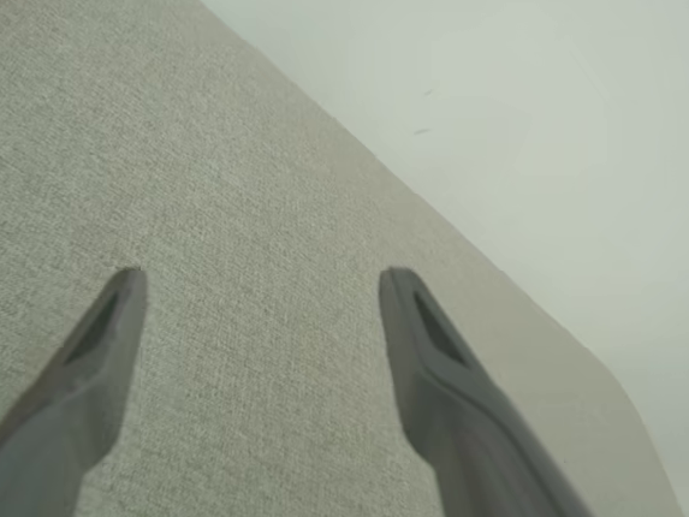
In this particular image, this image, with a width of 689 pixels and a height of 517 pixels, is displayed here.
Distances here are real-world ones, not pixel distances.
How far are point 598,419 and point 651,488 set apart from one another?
0.296ft

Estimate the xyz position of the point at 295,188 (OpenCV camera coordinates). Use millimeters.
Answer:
(-26, -37, 308)

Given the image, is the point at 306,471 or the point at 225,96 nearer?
the point at 306,471

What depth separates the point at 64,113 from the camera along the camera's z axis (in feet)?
0.668

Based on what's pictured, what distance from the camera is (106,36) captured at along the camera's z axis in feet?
0.819

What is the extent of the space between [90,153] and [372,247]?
0.180 metres

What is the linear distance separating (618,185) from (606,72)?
0.501 ft

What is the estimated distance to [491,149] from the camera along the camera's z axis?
2.205 feet

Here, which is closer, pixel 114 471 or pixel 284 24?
pixel 114 471

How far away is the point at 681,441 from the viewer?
3.734 feet

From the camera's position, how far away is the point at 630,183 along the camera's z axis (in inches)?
28.21

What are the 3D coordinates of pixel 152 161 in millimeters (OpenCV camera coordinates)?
(-77, -39, 228)

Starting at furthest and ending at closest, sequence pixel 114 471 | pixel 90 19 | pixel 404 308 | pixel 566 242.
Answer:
pixel 566 242, pixel 90 19, pixel 114 471, pixel 404 308

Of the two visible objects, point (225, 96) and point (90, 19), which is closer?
point (90, 19)

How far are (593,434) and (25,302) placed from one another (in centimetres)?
45.1

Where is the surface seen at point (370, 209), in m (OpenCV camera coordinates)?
(0.016, -0.031, 0.377)

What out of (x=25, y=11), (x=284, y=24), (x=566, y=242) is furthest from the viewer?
(x=566, y=242)

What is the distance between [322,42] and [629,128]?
343mm

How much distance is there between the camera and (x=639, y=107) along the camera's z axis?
2.125 ft

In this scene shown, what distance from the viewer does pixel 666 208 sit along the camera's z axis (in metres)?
0.749

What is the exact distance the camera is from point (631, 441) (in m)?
0.580

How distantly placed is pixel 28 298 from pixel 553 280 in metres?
0.761

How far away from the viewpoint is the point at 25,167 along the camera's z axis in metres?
0.179
